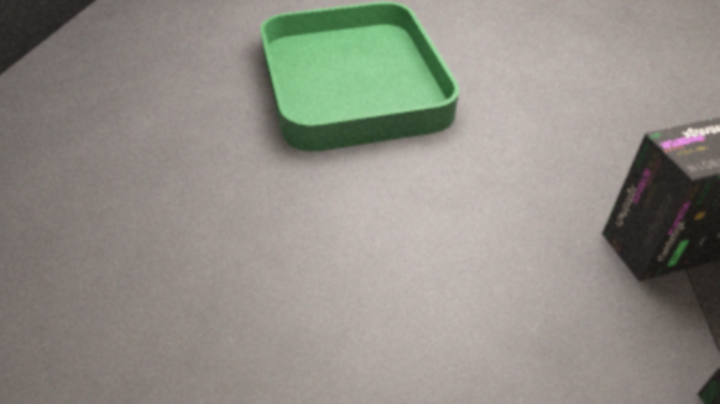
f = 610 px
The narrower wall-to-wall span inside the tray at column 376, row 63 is 14.7 cm.
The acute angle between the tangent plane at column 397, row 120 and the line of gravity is 1 deg.
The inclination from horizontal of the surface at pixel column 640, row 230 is 90 deg.
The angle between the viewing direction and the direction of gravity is 43 deg.
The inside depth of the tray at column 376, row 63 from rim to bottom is 2.5 cm.
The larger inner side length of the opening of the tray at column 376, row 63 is 17.2 cm.
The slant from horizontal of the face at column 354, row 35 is 1 deg.
